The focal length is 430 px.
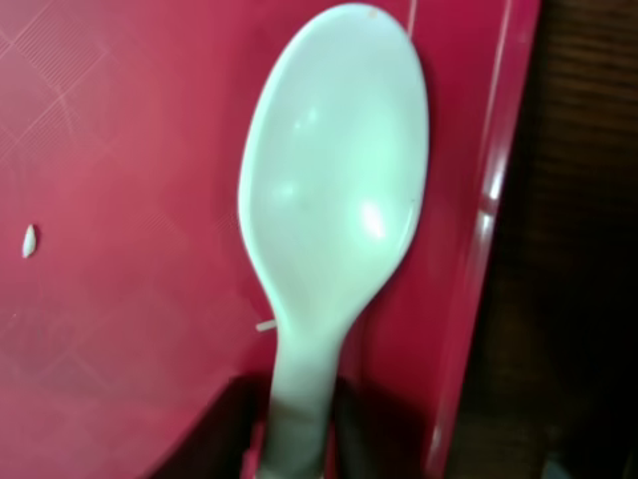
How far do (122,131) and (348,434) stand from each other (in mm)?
69

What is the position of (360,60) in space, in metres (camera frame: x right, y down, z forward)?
(0.007, -0.031, 0.076)

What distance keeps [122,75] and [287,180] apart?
0.123ft

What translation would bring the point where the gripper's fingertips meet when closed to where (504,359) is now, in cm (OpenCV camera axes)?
(4.9, -0.7, 0.6)

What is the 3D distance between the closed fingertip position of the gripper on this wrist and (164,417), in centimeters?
2.9

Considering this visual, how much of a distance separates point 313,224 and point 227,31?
1.55 inches

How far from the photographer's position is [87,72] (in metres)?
0.08

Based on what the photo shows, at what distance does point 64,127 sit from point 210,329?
0.05 metres

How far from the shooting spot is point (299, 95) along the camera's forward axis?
7.7cm

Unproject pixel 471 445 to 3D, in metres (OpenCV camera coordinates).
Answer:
(0.036, 0.049, 0.105)

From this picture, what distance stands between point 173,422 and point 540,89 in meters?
0.10

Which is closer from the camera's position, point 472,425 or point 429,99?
point 429,99

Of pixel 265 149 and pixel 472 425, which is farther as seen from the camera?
pixel 472 425

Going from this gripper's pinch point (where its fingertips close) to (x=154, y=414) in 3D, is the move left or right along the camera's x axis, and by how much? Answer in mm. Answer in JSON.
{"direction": "left", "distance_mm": 30}

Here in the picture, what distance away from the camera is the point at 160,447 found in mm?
97

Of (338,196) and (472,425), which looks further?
(472,425)

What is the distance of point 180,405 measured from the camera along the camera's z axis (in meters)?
0.10

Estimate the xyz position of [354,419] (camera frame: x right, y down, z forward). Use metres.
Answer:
(0.006, 0.030, 0.072)

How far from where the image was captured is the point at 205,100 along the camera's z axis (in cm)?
8.1

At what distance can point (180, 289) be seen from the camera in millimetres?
89

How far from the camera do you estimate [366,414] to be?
0.07 meters

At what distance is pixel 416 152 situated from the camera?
3.09 inches

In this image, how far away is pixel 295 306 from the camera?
83mm
